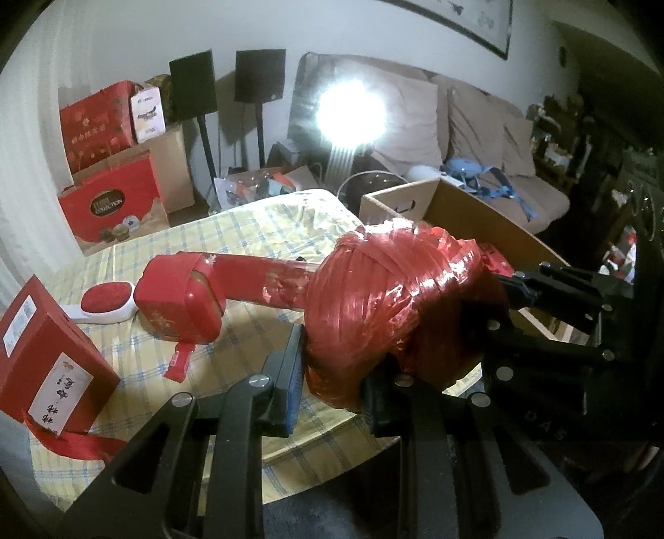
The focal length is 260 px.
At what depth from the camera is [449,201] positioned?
51.1 cm

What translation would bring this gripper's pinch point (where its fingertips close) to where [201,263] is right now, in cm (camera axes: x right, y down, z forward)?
(-11.7, -3.7, 8.2)

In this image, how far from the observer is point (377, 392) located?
0.249 ft

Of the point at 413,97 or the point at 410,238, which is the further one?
the point at 413,97

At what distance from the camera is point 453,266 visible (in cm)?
9.7

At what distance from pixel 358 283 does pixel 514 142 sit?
1.91 meters

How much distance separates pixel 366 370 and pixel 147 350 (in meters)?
0.26

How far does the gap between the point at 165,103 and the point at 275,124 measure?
21.89 inches

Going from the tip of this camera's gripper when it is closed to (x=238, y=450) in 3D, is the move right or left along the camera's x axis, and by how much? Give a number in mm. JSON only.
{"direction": "left", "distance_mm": 22}

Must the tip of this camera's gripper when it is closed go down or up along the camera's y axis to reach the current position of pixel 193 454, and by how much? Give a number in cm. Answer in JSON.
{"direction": "down", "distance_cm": 1.8}

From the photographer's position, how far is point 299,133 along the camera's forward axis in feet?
3.43

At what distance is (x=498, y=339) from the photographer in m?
0.08

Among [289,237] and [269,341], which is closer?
[269,341]

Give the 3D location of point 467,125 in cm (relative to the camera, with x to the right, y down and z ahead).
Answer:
(74.2, -76.4, 108.1)

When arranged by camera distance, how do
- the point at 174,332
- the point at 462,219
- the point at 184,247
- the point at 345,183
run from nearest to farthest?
the point at 174,332
the point at 184,247
the point at 462,219
the point at 345,183

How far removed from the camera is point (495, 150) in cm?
120.5

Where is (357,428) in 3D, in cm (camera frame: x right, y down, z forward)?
(2.4, 13.7, 18.5)

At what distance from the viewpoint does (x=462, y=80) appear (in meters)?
1.18

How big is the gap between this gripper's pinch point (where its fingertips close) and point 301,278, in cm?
15.7

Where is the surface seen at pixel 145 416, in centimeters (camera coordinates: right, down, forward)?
(-17.6, 14.3, 16.5)

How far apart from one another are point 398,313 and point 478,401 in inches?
1.67

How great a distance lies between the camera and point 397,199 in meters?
0.47

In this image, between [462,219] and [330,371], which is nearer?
[330,371]

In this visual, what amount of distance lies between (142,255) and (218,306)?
203 mm

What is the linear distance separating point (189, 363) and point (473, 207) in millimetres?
555

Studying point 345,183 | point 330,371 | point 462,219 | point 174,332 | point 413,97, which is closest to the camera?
point 330,371

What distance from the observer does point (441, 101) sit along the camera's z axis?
102.5 centimetres
